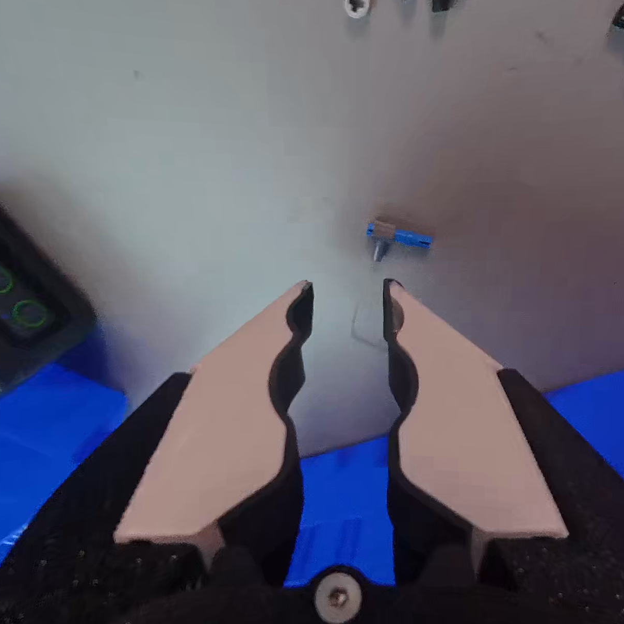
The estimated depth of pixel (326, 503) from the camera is 188 millimetres.
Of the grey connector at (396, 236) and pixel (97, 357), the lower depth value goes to the grey connector at (396, 236).
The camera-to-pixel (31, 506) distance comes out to 181 millimetres.
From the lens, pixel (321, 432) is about 224 millimetres away.
